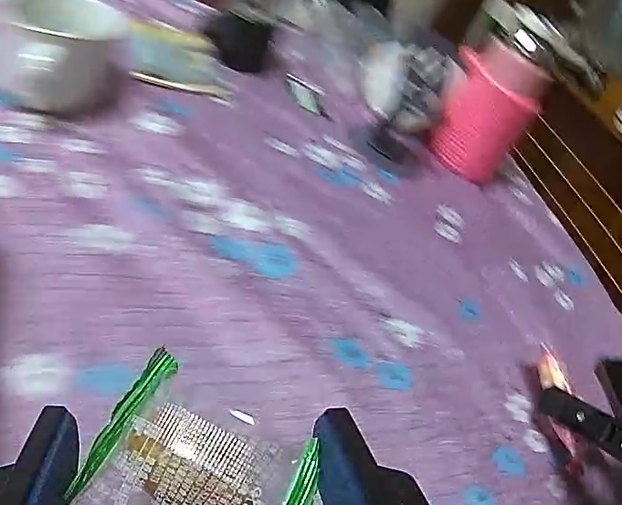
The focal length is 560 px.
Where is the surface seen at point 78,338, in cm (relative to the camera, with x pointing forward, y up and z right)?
(23.7, -3.9, -10.5)

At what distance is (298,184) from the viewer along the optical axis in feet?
1.381

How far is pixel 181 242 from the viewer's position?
31.1cm

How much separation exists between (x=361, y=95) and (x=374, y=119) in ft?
0.140

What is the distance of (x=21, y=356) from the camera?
216 mm

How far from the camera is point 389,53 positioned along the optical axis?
1.774 ft

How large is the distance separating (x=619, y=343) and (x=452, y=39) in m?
1.418

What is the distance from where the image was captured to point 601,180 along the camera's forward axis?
1.092 m

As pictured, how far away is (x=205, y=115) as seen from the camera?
1.435 ft

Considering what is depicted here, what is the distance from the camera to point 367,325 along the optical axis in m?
0.343

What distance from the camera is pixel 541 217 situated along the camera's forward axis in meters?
0.604

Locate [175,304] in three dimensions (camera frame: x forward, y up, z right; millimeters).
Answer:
(279, -27, -68)

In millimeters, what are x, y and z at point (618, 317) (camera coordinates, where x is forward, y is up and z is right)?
(530, -63, 331)

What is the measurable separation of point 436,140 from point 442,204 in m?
0.100

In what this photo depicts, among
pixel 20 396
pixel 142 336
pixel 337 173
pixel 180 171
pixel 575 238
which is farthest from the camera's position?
pixel 575 238

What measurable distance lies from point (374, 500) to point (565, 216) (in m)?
1.220

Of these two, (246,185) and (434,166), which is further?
(434,166)

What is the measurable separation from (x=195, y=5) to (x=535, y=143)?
0.946 m

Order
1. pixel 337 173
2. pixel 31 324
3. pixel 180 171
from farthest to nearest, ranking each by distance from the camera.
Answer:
1. pixel 337 173
2. pixel 180 171
3. pixel 31 324

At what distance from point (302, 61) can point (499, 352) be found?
380 millimetres

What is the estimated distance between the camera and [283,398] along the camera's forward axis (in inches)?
10.68

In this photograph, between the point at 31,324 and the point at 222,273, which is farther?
the point at 222,273

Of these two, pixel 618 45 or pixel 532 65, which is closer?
pixel 532 65
